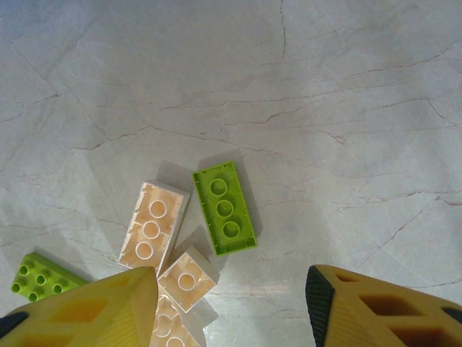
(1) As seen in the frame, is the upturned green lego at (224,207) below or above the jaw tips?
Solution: above
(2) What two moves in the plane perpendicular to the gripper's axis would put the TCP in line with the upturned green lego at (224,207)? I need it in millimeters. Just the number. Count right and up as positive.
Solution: (-4, -40)
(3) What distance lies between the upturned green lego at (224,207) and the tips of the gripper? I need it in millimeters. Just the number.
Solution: 115
